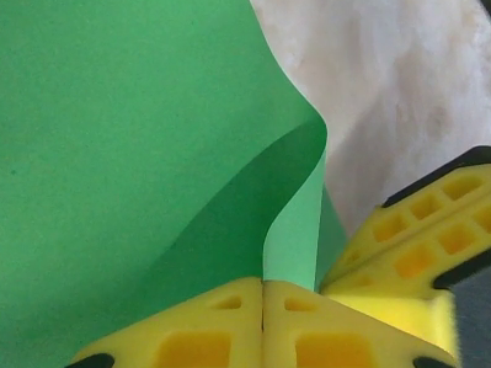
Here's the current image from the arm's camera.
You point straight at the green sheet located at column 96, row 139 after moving 1.3 in left and 1.1 in up.
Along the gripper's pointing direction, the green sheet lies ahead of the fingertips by 0.5 in.
